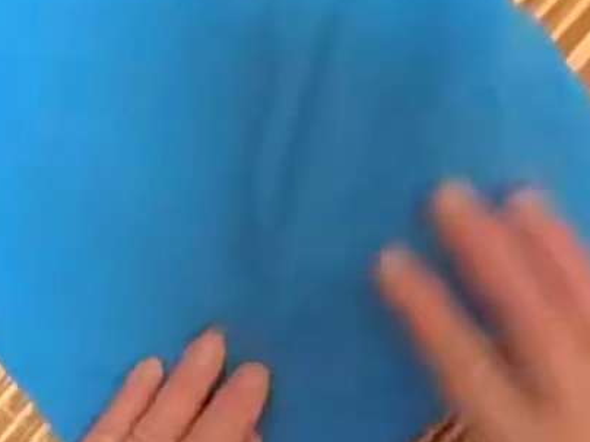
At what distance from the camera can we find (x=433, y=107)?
38.2cm

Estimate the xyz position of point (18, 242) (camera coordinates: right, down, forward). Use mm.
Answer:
(-106, 9, 383)

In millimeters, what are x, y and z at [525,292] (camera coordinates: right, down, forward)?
(72, 22, 366)

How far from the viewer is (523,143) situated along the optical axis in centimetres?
38.7

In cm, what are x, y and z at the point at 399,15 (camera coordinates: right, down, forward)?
(3.6, -7.4, 37.8)

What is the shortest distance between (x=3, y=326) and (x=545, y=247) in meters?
0.196

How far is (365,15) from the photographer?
0.376 metres

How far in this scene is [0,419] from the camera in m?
0.392

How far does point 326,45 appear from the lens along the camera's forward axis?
14.89 inches

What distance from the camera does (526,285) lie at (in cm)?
36.7

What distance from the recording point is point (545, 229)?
0.382 metres

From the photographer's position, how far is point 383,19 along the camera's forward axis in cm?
37.7

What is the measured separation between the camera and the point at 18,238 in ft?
1.255
